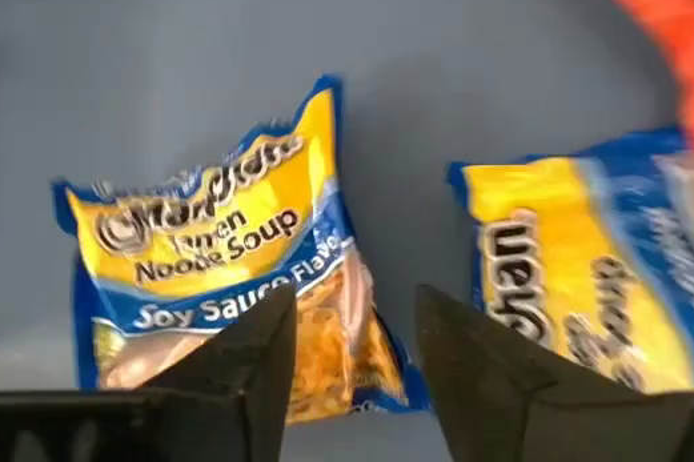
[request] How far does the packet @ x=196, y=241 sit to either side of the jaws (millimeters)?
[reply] 52 millimeters to the left.
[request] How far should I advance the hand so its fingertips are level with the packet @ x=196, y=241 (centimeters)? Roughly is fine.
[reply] 4 centimeters.
